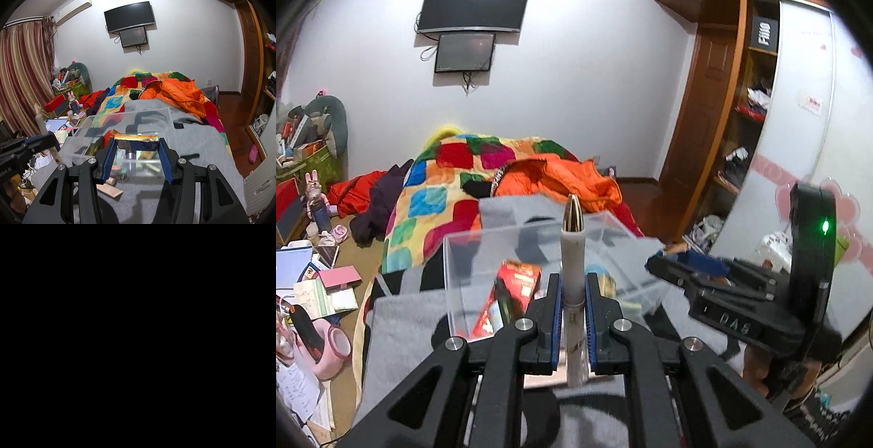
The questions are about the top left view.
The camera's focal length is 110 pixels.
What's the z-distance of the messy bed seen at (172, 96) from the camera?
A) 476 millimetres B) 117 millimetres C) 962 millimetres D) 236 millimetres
A
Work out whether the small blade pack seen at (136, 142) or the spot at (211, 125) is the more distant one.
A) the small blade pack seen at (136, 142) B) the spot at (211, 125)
B
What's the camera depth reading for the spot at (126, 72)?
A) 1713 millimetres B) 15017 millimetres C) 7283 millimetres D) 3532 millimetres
A
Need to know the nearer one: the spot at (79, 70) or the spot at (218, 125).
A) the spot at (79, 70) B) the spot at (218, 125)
B
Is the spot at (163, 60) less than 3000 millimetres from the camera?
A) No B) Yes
B
